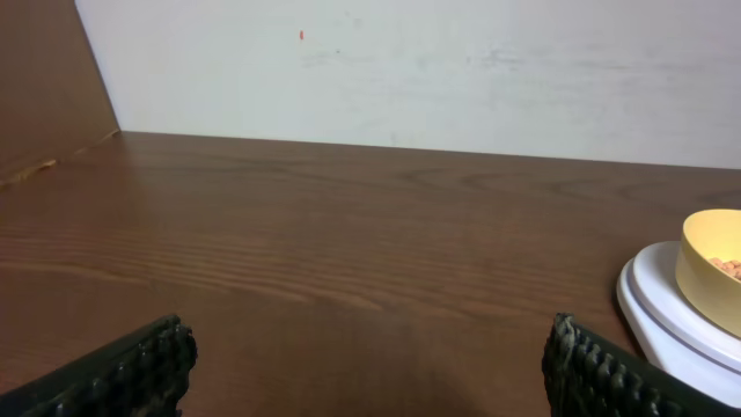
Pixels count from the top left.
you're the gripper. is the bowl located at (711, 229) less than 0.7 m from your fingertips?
Yes.

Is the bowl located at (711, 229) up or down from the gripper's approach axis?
Down.

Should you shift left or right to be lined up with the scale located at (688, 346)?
right

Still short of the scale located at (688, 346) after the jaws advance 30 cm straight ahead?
No.

